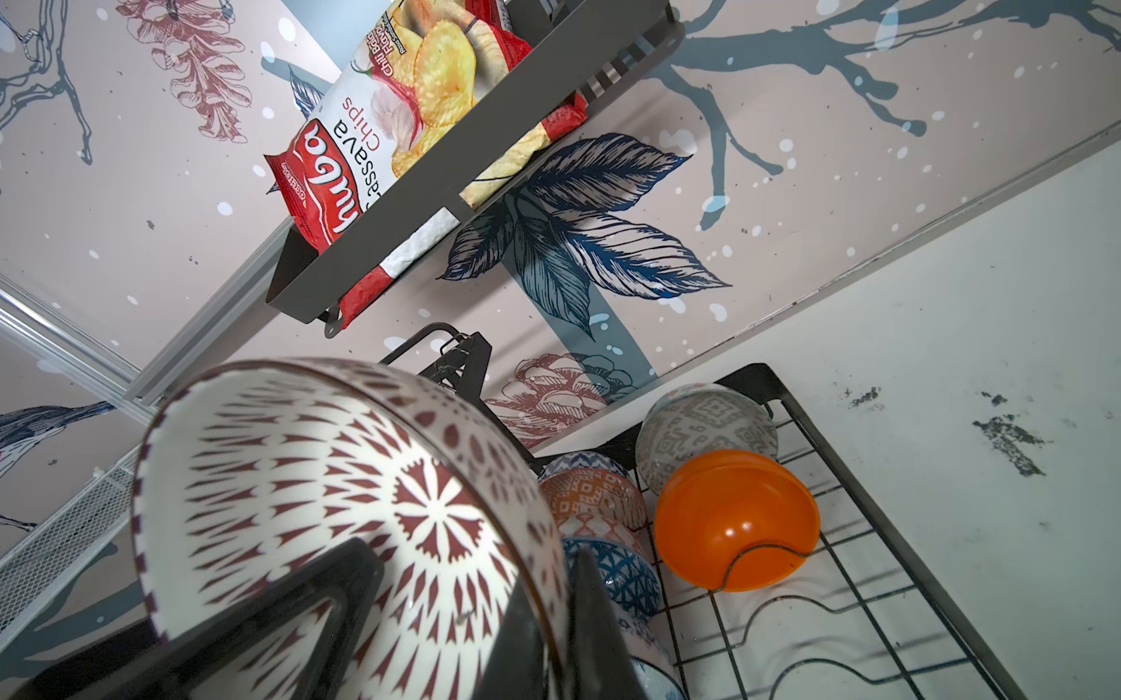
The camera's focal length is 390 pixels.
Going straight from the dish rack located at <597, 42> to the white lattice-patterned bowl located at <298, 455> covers 0.27 meters.
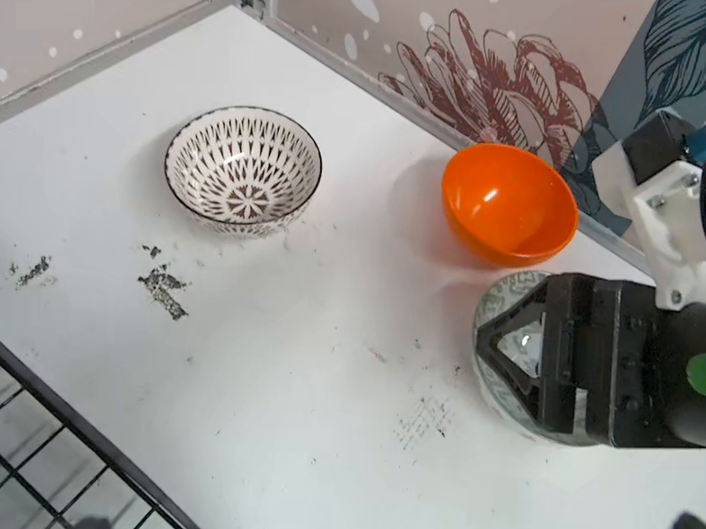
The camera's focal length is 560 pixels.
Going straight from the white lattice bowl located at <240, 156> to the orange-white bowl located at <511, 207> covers 0.23 meters.
